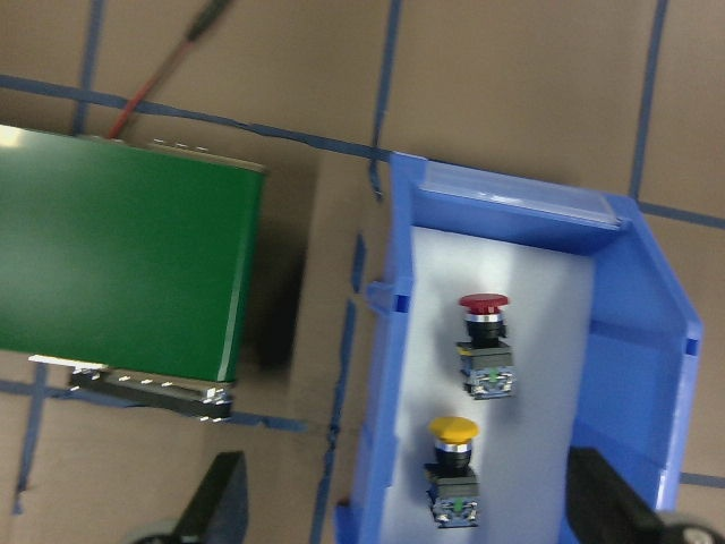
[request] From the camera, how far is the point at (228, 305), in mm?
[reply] It's about 370mm away.
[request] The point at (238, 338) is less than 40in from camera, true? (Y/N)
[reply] Y
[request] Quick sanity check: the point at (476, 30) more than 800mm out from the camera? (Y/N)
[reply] N
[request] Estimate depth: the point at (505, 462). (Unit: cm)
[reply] Roughly 43.6cm from the viewpoint.
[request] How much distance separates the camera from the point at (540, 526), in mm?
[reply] It's roughly 441mm from the lens.
